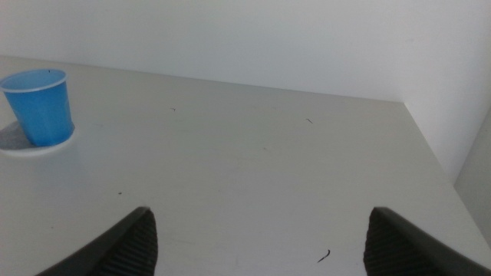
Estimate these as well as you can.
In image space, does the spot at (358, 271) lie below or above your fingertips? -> below
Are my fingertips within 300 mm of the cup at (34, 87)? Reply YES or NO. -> NO
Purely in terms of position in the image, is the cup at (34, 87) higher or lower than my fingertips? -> higher
